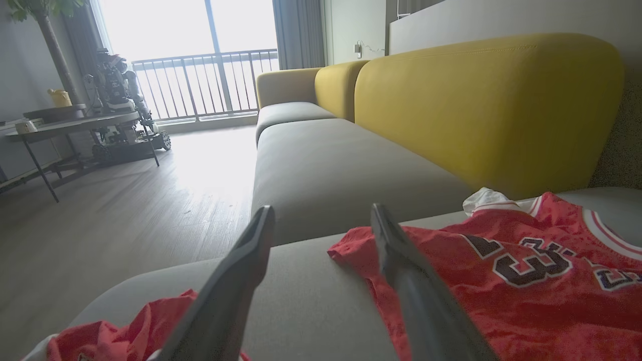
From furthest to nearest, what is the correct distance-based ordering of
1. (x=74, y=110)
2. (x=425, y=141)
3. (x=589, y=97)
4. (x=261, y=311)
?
(x=74, y=110), (x=425, y=141), (x=589, y=97), (x=261, y=311)

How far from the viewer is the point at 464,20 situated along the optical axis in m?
0.995

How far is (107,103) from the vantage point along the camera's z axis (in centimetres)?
209.6

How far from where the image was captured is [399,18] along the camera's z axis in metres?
1.514

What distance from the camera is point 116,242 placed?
108.8 centimetres

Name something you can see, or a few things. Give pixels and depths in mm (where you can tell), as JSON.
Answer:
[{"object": "wooden floor", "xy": [126, 210], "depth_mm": 1378}, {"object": "low table", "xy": [75, 122]}]

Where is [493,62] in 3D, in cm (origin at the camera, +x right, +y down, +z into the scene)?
(41.8, -26.4, 57.4)

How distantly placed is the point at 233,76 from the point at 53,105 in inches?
73.78

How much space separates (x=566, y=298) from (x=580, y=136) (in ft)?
1.733

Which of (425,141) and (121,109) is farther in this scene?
(121,109)

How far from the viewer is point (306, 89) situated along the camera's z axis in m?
2.476

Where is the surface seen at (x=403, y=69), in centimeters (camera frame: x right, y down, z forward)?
(32.7, -40.1, 95.3)

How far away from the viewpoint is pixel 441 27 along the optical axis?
1.131 meters

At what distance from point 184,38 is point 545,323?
3823 mm

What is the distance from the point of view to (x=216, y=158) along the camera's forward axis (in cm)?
210.8

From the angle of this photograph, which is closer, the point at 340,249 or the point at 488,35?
the point at 340,249

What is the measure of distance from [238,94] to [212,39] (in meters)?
0.721

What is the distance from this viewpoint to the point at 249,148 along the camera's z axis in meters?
2.277
